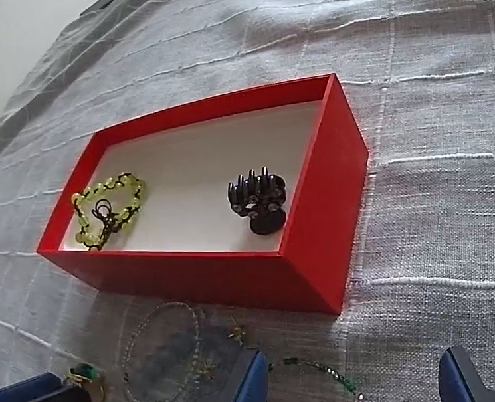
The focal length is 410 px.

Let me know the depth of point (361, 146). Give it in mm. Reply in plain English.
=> 201 mm.
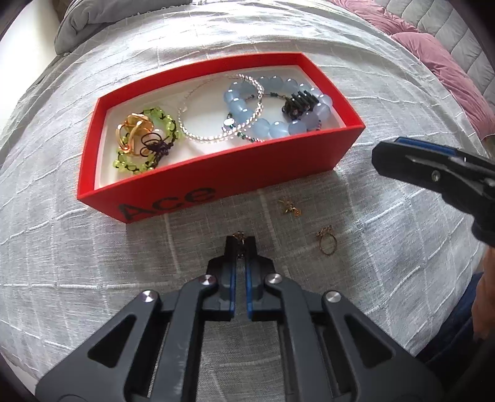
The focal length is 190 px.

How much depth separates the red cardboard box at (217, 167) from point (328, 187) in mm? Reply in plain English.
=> 45 mm farther.
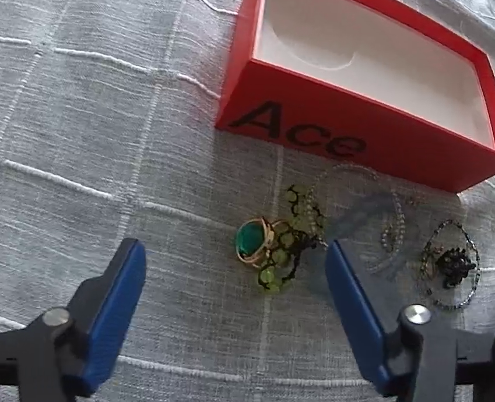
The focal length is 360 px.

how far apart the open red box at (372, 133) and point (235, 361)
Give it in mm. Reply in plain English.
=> Looks like 126 mm.
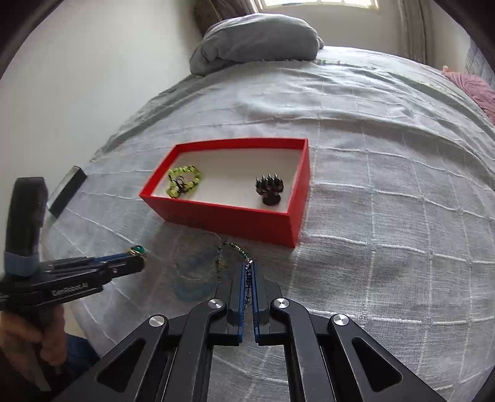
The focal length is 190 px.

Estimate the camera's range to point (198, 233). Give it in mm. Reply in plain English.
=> I'd say 217 mm.
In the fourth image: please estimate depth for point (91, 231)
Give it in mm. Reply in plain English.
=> I'd estimate 293 mm.
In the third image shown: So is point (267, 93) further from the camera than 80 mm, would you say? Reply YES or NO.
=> YES
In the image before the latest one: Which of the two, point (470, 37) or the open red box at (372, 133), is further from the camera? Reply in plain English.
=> Probably point (470, 37).
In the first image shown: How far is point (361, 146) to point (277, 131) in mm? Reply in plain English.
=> About 44 mm, straight-line.
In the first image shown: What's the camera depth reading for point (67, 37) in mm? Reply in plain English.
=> 807 mm, roughly.
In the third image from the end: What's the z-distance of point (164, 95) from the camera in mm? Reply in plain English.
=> Approximately 125 mm.
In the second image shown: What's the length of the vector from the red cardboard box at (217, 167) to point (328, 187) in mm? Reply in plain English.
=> About 94 mm.
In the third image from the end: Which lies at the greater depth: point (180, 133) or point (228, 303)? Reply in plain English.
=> Point (180, 133) is deeper.
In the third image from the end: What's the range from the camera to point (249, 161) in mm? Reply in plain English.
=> It's 99 mm away.
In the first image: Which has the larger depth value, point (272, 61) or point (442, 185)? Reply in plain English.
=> Point (272, 61) is the farther one.
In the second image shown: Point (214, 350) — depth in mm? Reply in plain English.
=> About 97 mm from the camera.
